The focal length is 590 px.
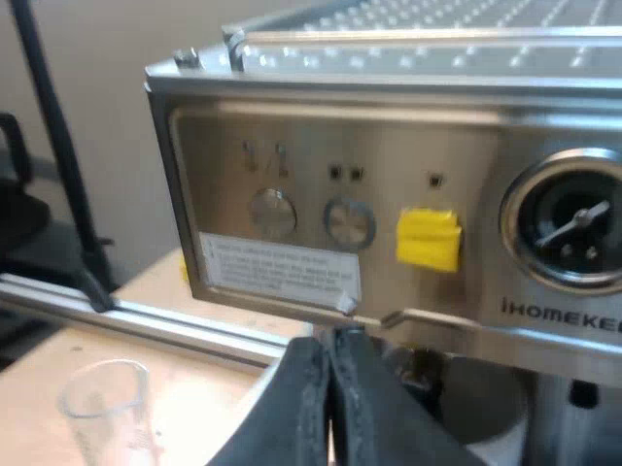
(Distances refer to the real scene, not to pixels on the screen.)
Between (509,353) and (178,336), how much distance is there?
0.423 meters

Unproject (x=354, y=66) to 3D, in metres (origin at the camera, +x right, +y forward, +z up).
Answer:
(0.011, 0.195, 0.058)

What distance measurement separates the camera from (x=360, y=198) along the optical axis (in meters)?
0.201

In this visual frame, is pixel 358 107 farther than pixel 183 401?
No

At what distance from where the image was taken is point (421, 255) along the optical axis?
19.7 centimetres

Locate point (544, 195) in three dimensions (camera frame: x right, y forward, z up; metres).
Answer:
(0.067, 0.178, 0.014)

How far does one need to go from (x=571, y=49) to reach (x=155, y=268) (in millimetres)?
628

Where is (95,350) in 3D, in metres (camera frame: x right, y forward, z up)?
(-0.225, 0.600, -0.108)

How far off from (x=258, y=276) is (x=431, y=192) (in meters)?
0.080

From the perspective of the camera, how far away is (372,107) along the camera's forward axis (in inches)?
7.31

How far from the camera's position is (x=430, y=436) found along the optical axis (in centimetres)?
7.8

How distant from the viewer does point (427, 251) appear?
195 mm

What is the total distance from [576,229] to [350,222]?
0.235 ft

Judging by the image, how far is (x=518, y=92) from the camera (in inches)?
6.68

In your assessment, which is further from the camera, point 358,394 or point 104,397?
point 104,397

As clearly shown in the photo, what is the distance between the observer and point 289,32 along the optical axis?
266mm

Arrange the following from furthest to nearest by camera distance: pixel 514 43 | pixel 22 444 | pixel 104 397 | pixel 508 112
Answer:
pixel 22 444 > pixel 104 397 > pixel 514 43 > pixel 508 112

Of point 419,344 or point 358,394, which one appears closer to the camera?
point 358,394

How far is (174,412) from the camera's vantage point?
0.516 meters

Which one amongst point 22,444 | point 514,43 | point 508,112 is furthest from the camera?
point 22,444

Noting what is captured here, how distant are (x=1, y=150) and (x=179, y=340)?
0.930 meters

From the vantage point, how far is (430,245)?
0.637 feet

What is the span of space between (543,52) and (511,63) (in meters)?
0.013
